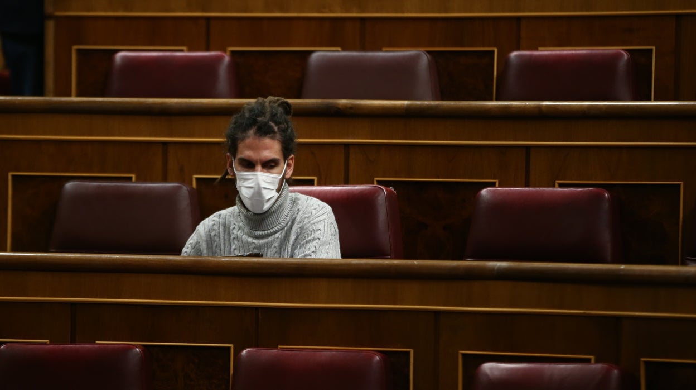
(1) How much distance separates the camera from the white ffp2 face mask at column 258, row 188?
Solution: Roughly 3.69 m from the viewpoint.
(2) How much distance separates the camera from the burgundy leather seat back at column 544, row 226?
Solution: Roughly 3.85 m from the viewpoint.
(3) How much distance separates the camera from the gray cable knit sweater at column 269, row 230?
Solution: Roughly 3.76 m from the viewpoint.
